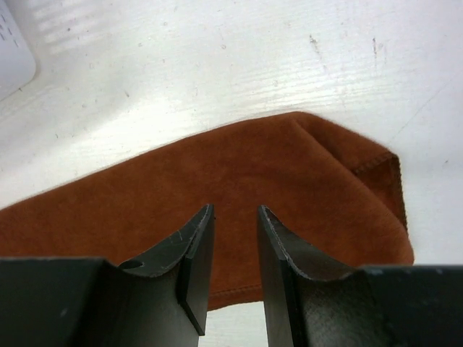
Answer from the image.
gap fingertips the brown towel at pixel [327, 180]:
0.100m
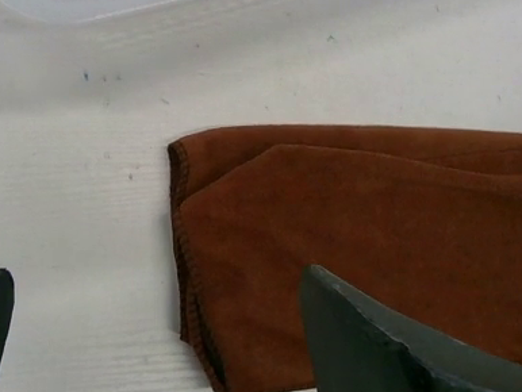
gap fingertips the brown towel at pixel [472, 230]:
0.269m
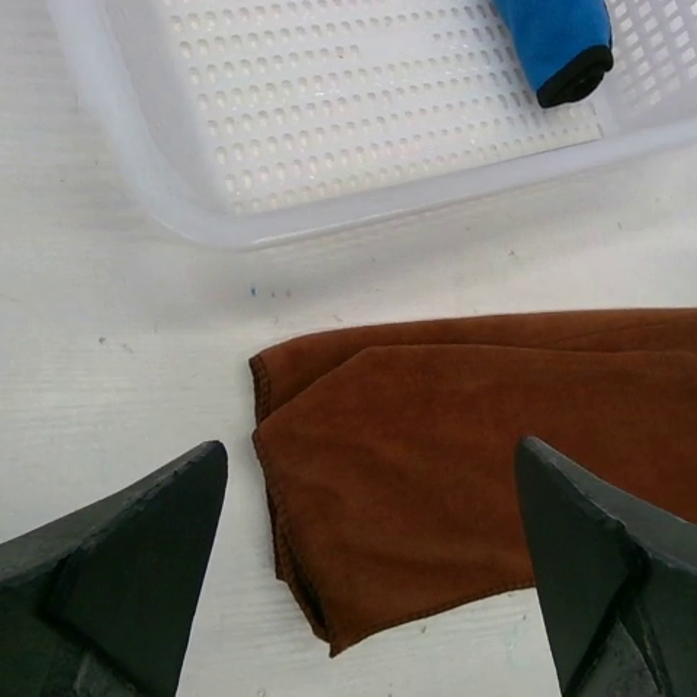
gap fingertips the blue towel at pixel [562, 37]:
0.294m
